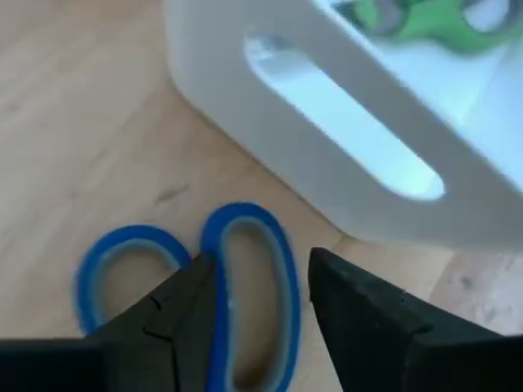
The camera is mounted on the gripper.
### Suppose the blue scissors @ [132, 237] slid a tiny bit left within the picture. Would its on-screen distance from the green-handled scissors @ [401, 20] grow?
Yes

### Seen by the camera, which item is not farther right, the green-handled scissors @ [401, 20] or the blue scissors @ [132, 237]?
The blue scissors

